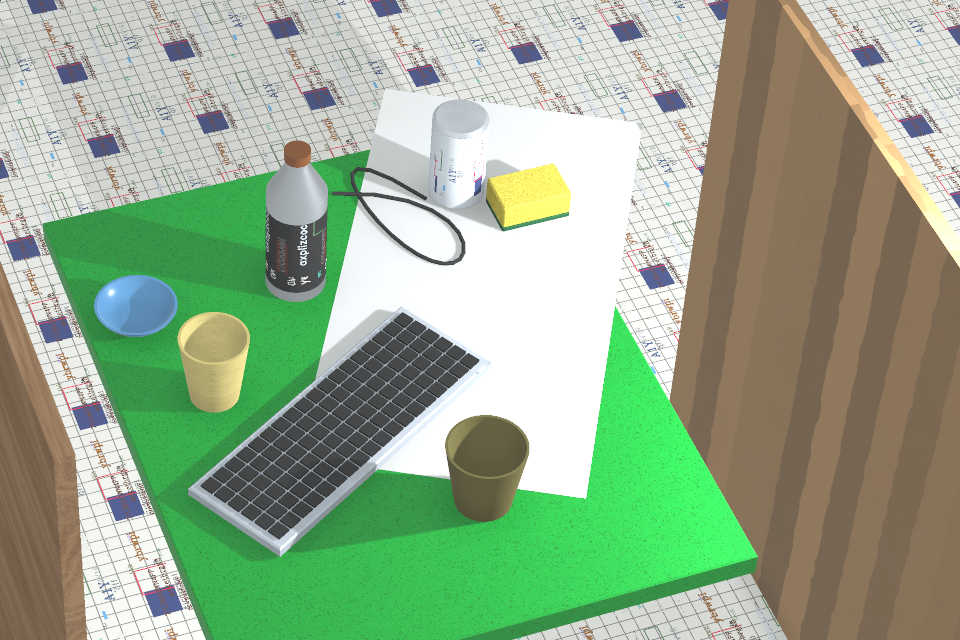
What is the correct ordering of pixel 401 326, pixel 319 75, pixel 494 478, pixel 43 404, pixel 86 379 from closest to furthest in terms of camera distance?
pixel 43 404, pixel 494 478, pixel 401 326, pixel 86 379, pixel 319 75

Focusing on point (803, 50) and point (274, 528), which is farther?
point (803, 50)

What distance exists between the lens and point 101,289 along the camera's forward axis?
3.432m

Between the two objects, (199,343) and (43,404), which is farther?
(199,343)

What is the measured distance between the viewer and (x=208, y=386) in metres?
3.304

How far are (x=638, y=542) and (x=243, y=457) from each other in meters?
0.434

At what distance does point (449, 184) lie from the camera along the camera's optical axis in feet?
11.645

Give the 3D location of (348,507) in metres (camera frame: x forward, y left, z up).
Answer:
(3.261, 0.141, -0.201)

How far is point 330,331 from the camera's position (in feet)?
11.274

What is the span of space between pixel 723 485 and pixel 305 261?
3.013ft

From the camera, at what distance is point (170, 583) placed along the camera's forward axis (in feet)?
13.231

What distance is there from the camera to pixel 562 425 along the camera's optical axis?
3.358m

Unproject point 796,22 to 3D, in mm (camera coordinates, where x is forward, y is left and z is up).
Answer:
(3546, -368, 346)

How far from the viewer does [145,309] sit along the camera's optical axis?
3.439 m

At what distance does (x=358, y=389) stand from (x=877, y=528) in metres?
0.703

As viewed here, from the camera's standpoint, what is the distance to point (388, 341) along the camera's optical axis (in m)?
3.410

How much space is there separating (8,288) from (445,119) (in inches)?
31.66
